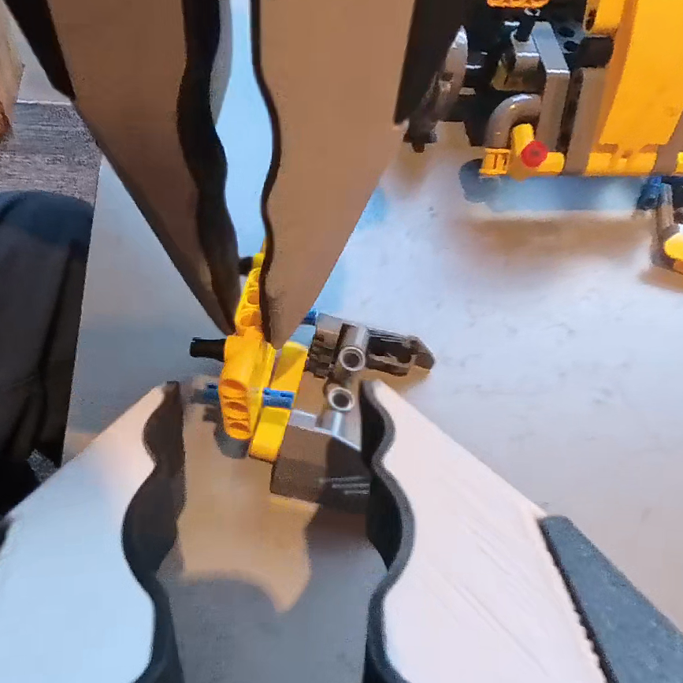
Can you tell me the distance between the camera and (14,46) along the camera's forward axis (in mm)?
1239

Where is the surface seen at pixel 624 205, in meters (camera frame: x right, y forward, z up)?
(0.103, 0.264, 0.046)

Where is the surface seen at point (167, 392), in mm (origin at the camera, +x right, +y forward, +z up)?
(-36, 126, -12)

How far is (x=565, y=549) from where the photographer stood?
0.293 feet

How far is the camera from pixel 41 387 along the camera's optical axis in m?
0.388

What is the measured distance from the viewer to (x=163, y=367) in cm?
19.2

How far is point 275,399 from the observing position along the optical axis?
165 millimetres

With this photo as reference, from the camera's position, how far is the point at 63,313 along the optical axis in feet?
1.330

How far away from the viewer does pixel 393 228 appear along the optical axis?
0.240m

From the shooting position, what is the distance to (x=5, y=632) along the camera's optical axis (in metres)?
0.067

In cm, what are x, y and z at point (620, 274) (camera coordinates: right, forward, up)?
(9.6, 24.4, 1.9)

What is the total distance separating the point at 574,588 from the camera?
0.082 m
